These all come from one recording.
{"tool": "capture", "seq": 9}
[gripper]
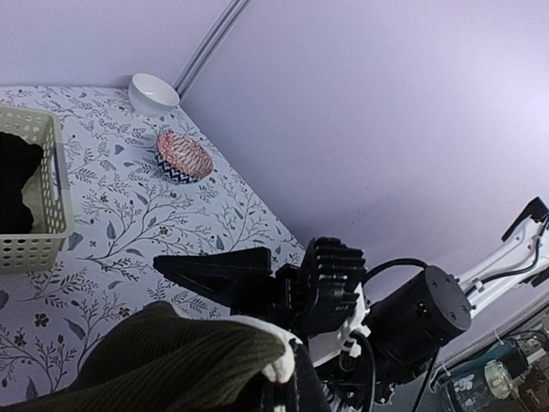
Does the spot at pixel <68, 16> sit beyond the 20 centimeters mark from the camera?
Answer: Yes.
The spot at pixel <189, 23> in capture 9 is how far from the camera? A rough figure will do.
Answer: ~66 centimeters.
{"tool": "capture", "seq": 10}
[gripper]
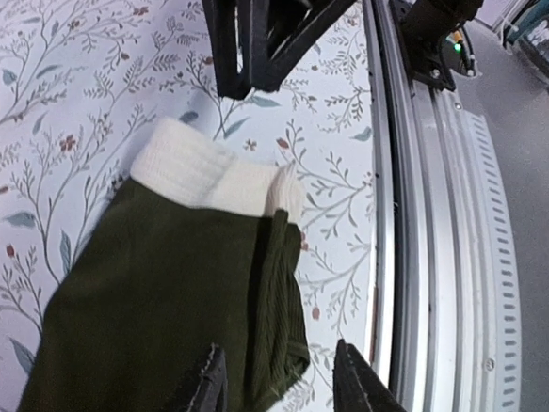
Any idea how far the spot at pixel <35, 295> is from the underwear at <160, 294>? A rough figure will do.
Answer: ~9 centimeters.
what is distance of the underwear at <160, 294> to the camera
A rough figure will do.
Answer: ~17 centimeters.
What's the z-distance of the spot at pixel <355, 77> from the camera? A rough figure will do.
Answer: ~30 centimeters.
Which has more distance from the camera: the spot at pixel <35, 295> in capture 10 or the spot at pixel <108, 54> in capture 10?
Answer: The spot at pixel <108, 54> in capture 10.
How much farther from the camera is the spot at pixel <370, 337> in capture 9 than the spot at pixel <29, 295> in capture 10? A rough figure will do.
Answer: 6 centimeters.
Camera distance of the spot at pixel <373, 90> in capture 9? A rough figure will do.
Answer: ~63 centimeters.
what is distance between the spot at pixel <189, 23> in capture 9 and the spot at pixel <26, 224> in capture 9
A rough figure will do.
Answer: ~59 centimeters.
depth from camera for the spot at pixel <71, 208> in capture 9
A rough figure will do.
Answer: ~30 centimeters.
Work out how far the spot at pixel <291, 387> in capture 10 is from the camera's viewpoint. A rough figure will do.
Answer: ~17 centimeters.
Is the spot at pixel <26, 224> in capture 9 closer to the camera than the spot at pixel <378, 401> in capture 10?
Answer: No.
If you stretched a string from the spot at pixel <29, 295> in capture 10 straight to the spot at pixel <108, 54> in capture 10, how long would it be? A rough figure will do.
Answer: ~22 centimeters.
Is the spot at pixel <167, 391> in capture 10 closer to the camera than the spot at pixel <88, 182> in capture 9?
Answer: Yes.
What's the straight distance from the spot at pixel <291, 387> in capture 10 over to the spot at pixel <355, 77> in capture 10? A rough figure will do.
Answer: ~28 centimeters.
